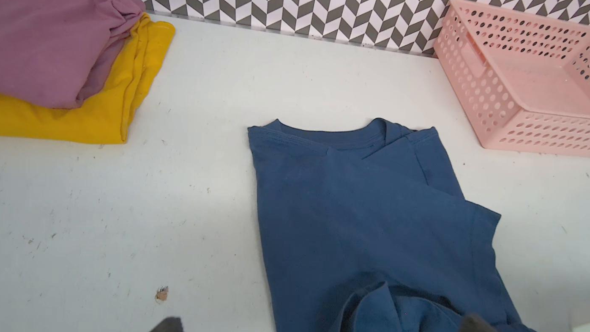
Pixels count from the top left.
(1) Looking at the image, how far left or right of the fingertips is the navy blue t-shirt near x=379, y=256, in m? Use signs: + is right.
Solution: 0.079
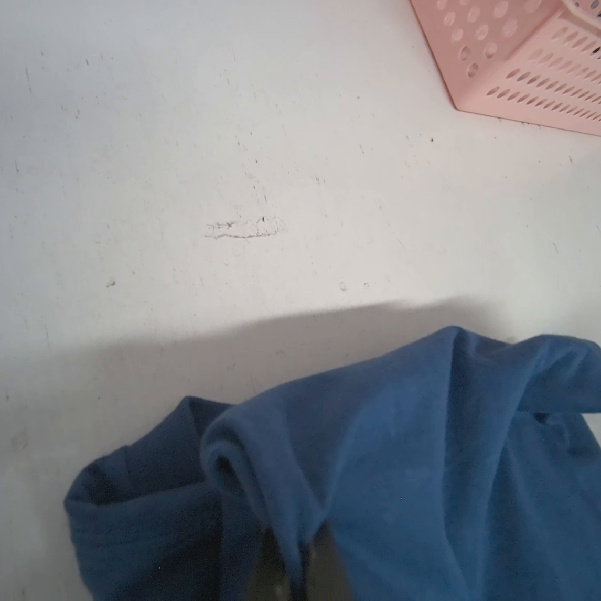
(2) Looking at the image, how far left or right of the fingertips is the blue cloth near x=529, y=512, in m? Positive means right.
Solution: 0.114
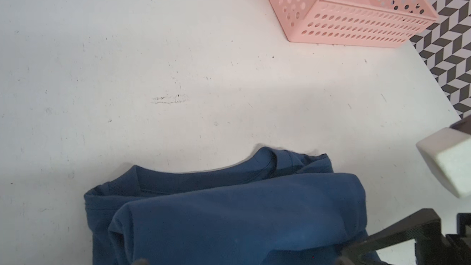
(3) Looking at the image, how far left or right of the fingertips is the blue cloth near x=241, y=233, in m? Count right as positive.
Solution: 0.012
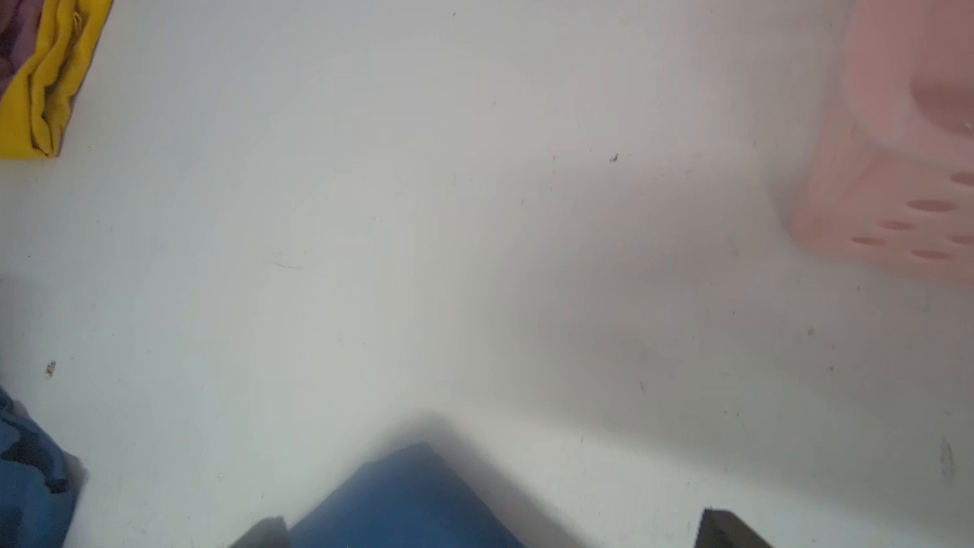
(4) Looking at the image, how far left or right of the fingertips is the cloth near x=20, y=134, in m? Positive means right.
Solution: -0.321
